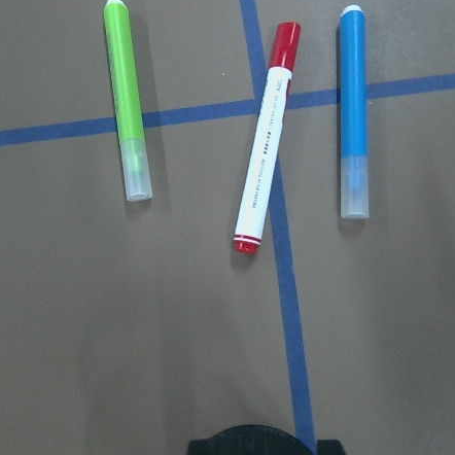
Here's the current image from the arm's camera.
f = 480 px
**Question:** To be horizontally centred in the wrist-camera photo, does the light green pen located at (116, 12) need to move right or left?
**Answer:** right

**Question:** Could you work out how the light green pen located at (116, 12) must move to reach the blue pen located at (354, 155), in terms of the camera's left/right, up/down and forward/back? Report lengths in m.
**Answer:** 0.143 m to the right, 0.094 m down, 0.029 m back

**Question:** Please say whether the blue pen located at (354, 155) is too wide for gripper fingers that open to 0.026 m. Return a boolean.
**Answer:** false

